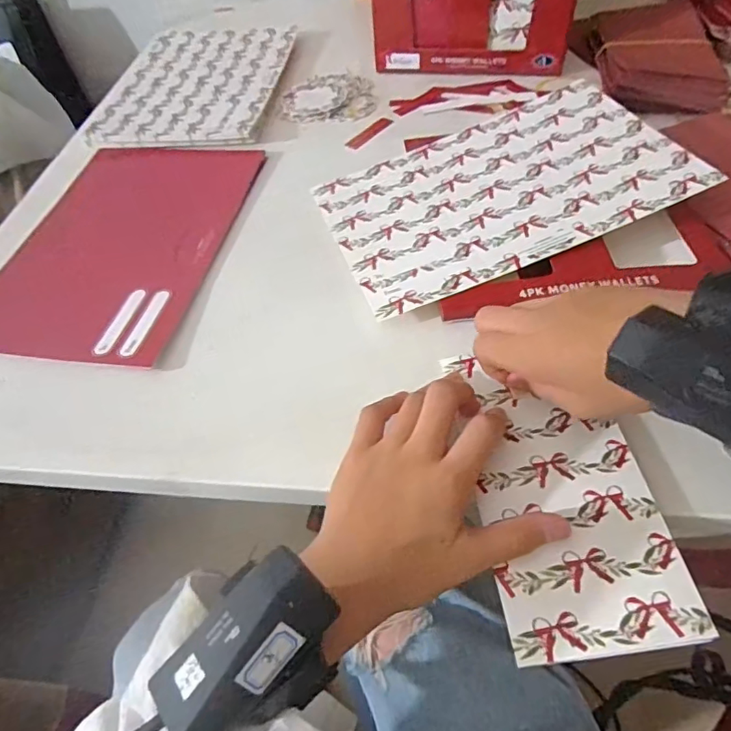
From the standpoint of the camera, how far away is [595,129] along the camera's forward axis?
0.429 meters

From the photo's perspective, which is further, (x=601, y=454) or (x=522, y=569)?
(x=601, y=454)

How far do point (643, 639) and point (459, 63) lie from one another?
1.828 ft

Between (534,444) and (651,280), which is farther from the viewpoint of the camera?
(651,280)

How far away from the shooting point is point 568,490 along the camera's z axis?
0.276 m

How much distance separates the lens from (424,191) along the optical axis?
1.406 feet

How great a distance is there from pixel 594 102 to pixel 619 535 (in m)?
0.365

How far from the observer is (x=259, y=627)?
189 mm

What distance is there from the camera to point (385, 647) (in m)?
0.335

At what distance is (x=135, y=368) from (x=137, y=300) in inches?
2.50

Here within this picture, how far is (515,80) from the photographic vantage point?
56.2 cm

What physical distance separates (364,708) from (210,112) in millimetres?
536

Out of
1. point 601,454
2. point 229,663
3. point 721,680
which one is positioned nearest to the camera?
point 229,663

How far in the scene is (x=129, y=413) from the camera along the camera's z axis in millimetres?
339

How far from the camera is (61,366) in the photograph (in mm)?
357

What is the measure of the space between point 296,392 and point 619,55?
1.577 feet

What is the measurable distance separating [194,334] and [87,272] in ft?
0.389

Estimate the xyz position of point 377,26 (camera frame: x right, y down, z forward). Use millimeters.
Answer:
(13, -358, 561)

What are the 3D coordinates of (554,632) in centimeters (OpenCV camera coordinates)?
(8.5, 12.0, 23.9)

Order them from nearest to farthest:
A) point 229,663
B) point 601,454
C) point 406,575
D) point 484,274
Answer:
point 229,663 < point 406,575 < point 601,454 < point 484,274

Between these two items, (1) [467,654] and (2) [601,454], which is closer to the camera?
(2) [601,454]

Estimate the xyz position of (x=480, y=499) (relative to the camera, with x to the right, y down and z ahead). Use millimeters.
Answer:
(61, 71, 281)

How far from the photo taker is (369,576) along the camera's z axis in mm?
240
